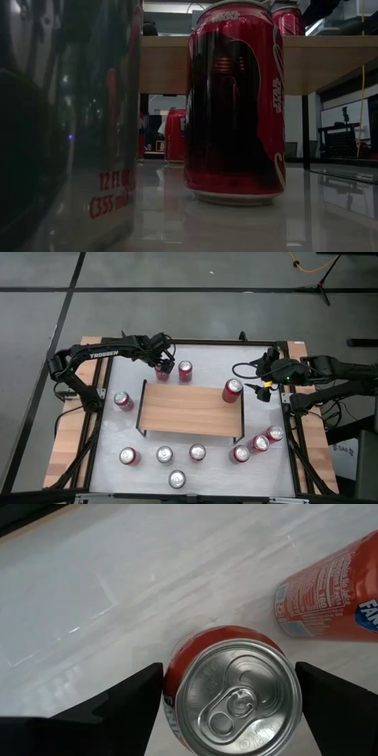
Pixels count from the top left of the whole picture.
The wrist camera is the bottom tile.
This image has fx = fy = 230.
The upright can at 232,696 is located 0.8 inches from the end effector's fingertips.
